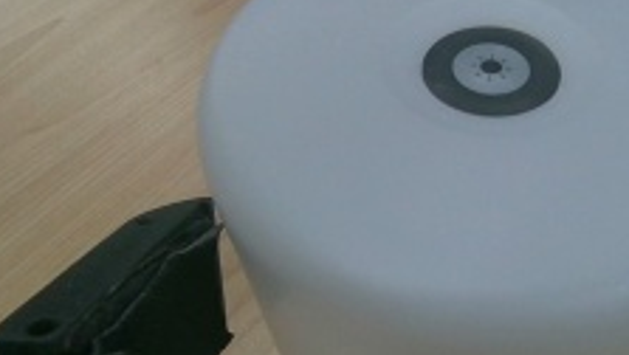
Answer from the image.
depth of point (385,266)
Tell me briefly.
Somewhere near 2.6 in.

depth of point (43,15)
Tell me briefly.
Somewhere near 12.5 in.

depth of point (23,266)
Tell me briefly.
Somewhere near 8.8 in.

depth of point (396,192)
Tell me briefly.
Somewhere near 2.7 in.

